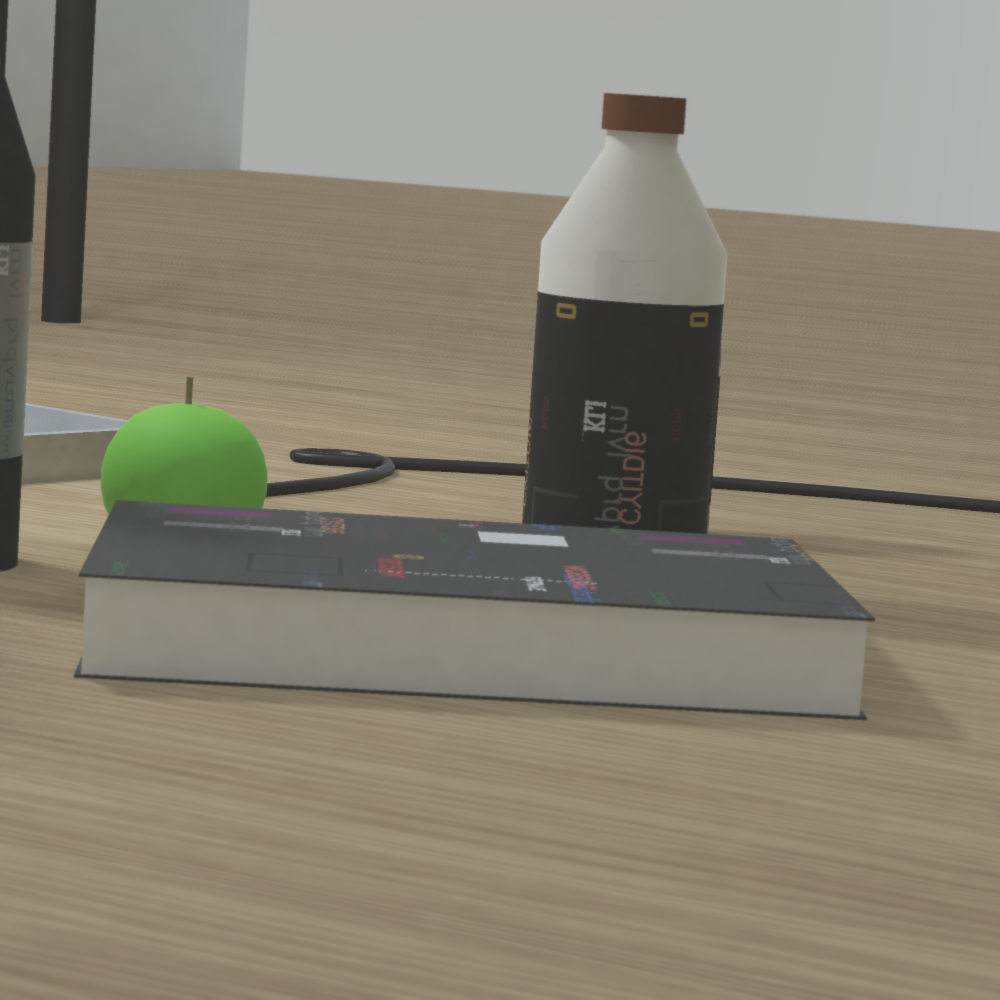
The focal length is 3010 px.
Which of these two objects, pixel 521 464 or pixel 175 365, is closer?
pixel 521 464

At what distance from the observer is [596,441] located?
42.05 inches

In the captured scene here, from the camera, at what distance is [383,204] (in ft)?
15.943

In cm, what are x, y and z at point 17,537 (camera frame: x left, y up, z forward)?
(17.1, -1.3, 106.5)

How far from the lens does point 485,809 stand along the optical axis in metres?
0.748

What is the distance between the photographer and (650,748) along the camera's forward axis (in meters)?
0.832

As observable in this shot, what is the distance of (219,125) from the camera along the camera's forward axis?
20.407 feet

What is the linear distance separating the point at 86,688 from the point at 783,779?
0.204 metres

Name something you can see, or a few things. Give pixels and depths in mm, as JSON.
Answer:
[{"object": "bottle", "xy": [627, 337], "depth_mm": 1062}]

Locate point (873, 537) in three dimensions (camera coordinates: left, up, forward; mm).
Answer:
(-160, -16, 1292)

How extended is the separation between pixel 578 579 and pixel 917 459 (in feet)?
2.355

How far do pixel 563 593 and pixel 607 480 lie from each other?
0.178 metres

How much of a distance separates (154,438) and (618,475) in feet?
0.552

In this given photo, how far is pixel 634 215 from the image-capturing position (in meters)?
1.064

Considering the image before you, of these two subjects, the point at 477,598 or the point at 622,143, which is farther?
the point at 622,143

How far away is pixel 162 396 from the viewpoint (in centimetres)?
167.5

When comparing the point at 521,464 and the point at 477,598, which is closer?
the point at 477,598

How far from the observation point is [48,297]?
2120mm
